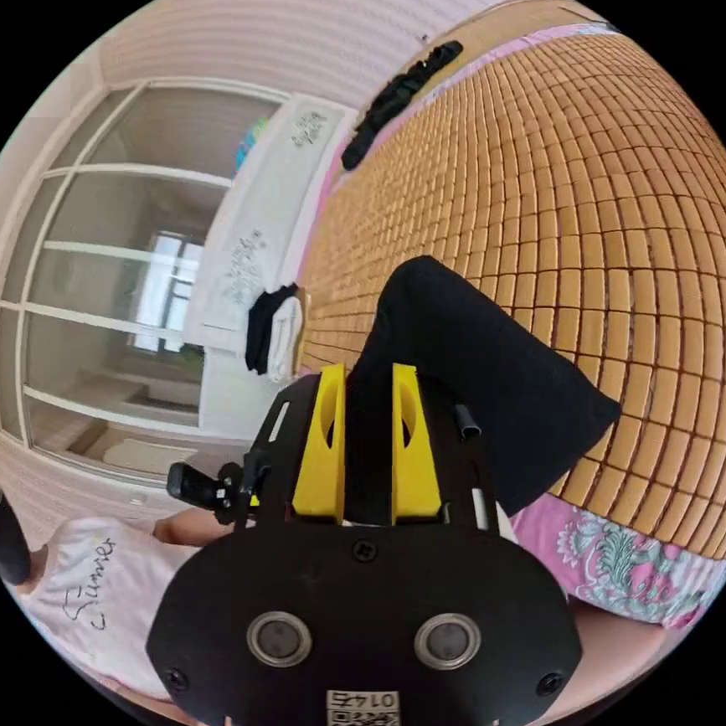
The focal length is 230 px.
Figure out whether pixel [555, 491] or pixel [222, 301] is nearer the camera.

Pixel [555, 491].

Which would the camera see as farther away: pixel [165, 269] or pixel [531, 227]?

Pixel [165, 269].

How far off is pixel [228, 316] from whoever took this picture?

40.3 inches.

